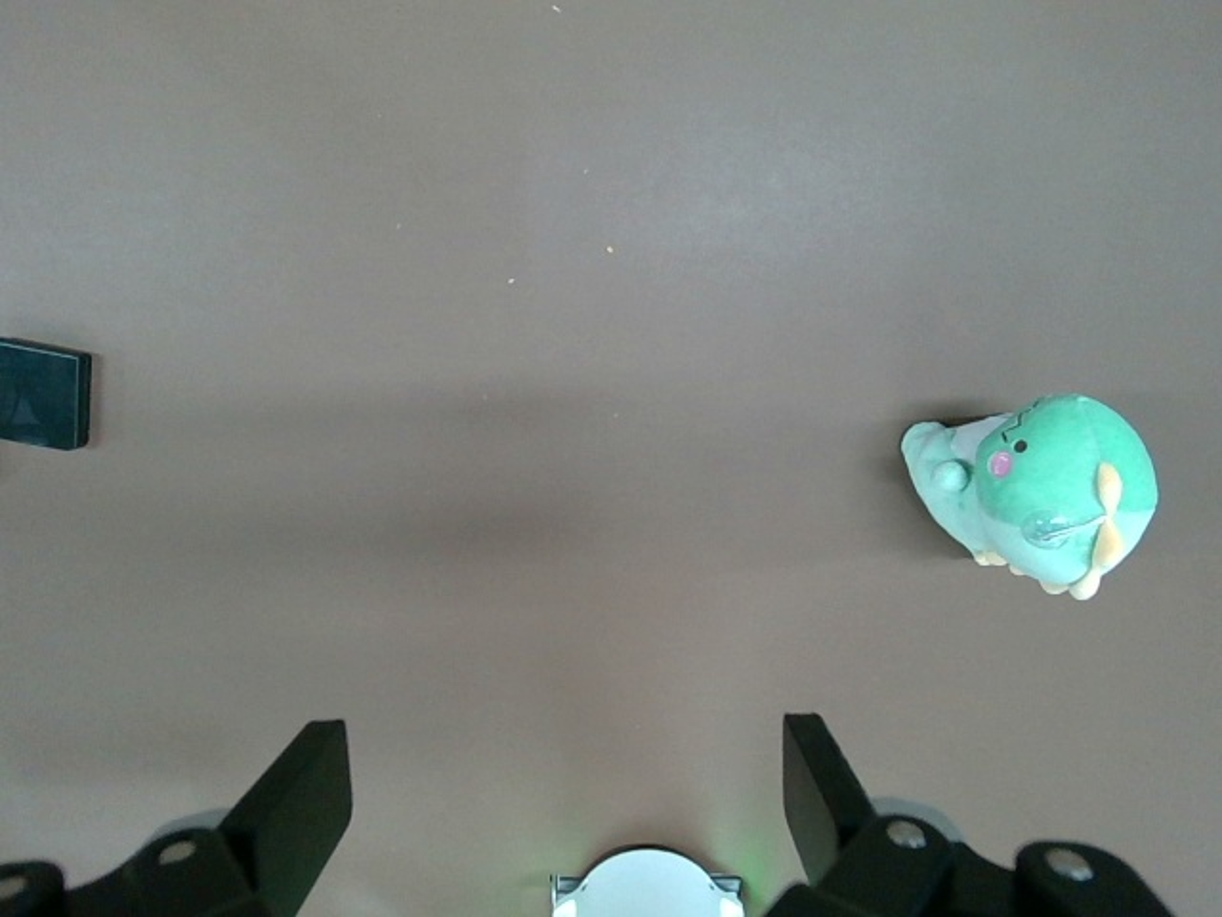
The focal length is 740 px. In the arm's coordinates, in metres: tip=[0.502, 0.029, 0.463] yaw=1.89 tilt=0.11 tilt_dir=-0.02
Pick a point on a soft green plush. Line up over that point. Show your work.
Soft green plush: pixel (1045, 488)
Going straight down, the gripper lands at: (618, 409)
Offset right in the picture: about 0.269 m
Offset up in the picture: about -0.024 m
Picture right, in the arm's axes = (cos(yaw), sin(yaw)) = (cos(1.89), sin(1.89)) = (-0.314, 0.949)
Picture up, in the arm's axes = (-sin(yaw), cos(yaw)) = (-0.949, -0.314)
Move = offset right * picture right + offset up * picture up = 0.269 * (-0.314, 0.949) + (-0.024) * (-0.949, -0.314) = (-0.062, 0.263) m
Goal = tip + move = (0.502, 0.029) + (-0.062, 0.263) = (0.440, 0.292) m
Length of the move = sqrt((-0.062)^2 + 0.263^2) = 0.270 m
Lined up before moving (within 0.02 m)? 0.270 >= 0.02, so no
